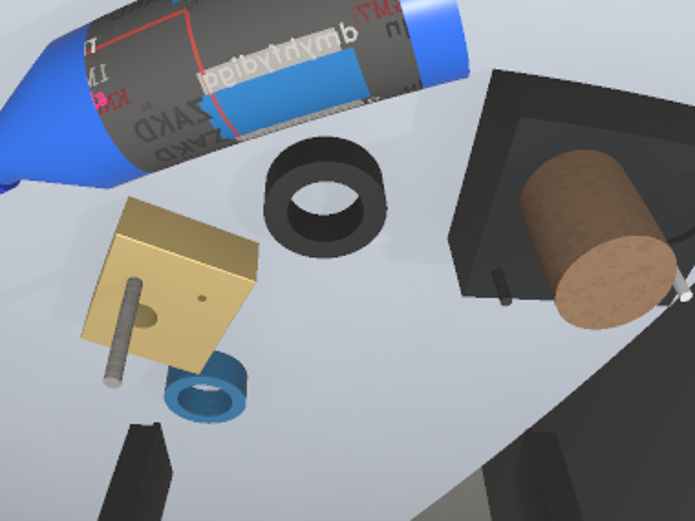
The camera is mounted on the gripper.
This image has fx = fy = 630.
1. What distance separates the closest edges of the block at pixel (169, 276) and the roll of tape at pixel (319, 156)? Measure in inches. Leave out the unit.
0.7
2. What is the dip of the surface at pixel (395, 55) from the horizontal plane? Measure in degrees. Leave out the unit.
10
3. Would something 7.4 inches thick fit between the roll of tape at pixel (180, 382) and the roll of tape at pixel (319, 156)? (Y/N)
N
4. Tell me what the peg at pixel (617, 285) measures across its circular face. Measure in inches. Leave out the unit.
1.8
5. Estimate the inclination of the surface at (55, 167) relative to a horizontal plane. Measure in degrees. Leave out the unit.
26
